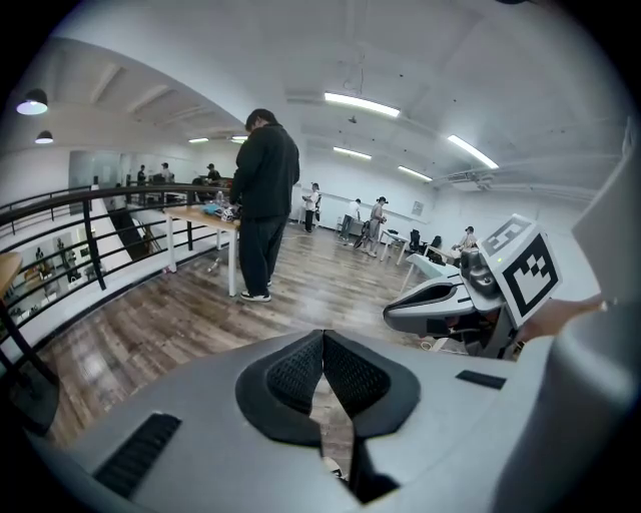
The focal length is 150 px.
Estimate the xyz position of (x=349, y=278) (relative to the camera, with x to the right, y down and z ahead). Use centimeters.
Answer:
(44.9, 37.5, 252.3)

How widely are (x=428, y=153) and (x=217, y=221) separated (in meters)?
5.398

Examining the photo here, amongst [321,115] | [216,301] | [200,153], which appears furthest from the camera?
[200,153]

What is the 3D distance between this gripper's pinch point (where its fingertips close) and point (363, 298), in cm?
206.3

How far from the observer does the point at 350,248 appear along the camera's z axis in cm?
425.8

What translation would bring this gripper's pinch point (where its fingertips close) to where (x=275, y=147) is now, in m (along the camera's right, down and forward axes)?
(-0.343, -0.833, 0.821)

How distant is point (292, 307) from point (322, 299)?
40.2cm

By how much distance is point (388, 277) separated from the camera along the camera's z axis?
2.996 m

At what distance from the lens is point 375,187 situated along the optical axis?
5354 millimetres

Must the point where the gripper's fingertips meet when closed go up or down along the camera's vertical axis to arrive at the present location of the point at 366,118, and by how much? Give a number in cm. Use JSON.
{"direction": "up", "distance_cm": 344.6}

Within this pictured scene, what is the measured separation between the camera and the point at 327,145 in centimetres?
480.7

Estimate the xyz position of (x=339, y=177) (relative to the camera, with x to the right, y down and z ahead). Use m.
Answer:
(0.624, -2.960, 5.344)

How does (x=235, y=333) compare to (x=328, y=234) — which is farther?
(x=328, y=234)

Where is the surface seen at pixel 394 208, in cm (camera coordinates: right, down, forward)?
(282.4, -185.9, 551.8)

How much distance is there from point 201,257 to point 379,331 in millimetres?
2536

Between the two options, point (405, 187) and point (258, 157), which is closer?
point (258, 157)

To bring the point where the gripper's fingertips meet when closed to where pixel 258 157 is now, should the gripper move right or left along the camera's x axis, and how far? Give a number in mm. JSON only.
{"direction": "left", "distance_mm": 454}

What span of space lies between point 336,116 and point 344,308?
14.687ft

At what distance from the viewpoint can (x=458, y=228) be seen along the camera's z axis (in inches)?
154.76

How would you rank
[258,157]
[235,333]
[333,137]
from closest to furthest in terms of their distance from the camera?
[258,157] → [235,333] → [333,137]

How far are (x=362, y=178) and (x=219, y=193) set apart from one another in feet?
17.154

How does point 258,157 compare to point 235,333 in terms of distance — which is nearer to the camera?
point 258,157

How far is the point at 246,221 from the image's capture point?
1.126 m

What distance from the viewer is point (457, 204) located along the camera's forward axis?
13.355ft

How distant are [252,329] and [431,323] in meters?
1.331

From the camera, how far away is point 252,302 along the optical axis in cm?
142.2

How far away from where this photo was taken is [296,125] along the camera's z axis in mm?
3723
